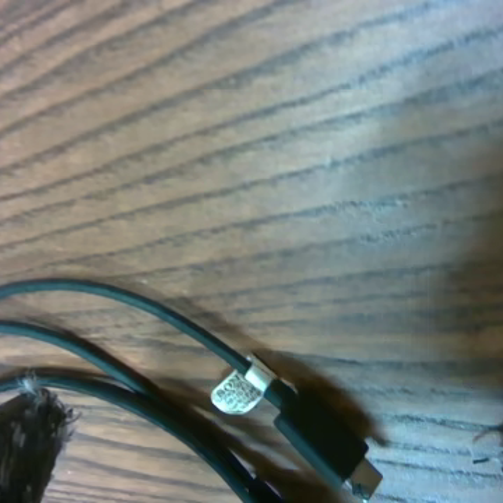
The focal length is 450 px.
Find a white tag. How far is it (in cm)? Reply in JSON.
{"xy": [241, 389], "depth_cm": 11.9}
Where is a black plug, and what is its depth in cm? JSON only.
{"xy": [322, 436], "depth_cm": 10.6}
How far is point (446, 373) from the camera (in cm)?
10.2
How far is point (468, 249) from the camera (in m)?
0.10
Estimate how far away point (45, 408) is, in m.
0.09
